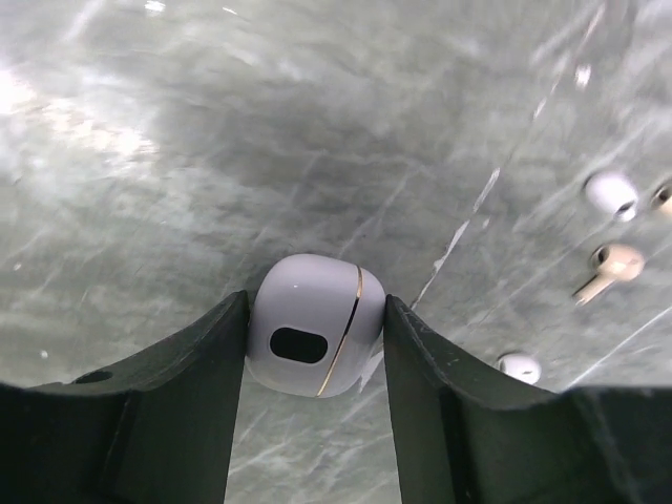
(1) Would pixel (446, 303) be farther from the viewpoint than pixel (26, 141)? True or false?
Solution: True.
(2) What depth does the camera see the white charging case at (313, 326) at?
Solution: 13.2 cm.
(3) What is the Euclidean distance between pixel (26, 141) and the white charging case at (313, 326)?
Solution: 10.0 cm.
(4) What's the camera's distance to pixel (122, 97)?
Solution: 11.8 cm.
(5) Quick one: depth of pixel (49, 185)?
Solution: 12.3 cm.
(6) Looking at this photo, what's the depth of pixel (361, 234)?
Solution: 15.4 cm.
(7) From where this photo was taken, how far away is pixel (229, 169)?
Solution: 13.3 cm.
